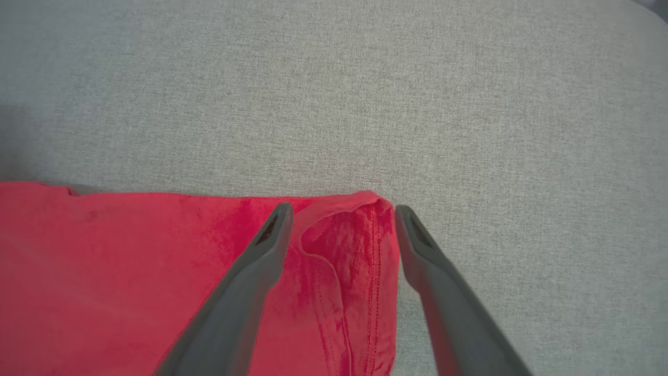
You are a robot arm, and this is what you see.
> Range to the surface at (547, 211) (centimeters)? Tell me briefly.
About 17.4 centimeters.
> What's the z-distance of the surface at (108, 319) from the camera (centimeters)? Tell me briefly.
Roughly 17.0 centimeters from the viewpoint.
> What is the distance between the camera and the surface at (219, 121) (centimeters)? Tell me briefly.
About 18.4 centimeters from the camera.
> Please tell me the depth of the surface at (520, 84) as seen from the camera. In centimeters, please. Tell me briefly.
Looks like 18.9 centimeters.
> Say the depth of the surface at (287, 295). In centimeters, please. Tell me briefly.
Maybe 16.7 centimeters.
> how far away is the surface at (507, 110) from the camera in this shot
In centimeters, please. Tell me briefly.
18.5 centimeters.
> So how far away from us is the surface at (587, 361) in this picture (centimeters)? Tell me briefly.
16.2 centimeters.
